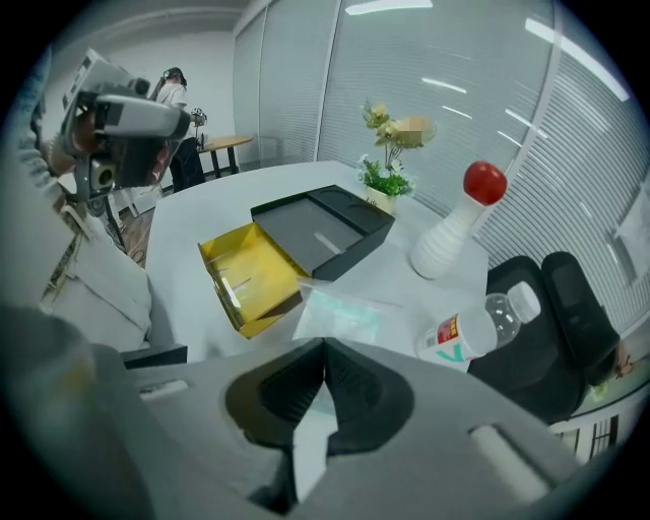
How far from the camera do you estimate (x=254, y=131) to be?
5.047 ft

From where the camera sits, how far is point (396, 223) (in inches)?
19.02

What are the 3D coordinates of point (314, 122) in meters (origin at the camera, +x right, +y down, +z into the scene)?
(-0.078, -1.034, 0.902)

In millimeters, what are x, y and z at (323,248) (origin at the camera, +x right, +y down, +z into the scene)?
(-3, -24, 264)

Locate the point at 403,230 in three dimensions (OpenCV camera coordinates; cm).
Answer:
(25.7, -10.6, 46.4)

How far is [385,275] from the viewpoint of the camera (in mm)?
325

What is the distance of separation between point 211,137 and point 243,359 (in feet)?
11.079

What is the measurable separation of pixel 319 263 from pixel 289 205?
7.11 inches

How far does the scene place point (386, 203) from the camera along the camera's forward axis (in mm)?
456

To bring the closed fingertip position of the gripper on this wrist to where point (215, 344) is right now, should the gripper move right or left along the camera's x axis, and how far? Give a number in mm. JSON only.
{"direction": "left", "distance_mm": 159}

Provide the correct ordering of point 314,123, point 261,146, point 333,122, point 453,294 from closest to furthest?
point 453,294, point 333,122, point 314,123, point 261,146

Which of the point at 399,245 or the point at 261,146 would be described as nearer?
the point at 399,245

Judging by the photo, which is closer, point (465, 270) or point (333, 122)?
point (465, 270)

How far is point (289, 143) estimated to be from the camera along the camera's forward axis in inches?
47.38

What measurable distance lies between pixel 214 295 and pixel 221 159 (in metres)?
3.277

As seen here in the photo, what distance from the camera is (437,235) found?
277 millimetres

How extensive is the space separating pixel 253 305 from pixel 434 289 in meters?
0.386

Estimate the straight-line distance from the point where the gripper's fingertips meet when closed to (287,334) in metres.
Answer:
0.137

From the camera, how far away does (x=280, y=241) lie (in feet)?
0.857

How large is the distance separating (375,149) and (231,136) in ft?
6.686

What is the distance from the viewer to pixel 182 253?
0.283 meters

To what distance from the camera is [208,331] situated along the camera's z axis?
198mm

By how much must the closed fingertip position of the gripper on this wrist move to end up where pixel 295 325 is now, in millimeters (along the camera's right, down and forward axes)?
(-40, 47, 124)

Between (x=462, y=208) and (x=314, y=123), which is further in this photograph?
(x=314, y=123)

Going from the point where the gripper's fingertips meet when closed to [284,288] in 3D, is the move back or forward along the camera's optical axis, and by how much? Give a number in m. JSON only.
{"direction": "forward", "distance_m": 0.160}

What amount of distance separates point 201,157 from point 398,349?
3518 millimetres

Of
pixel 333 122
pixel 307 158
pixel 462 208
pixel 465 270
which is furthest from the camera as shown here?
pixel 307 158
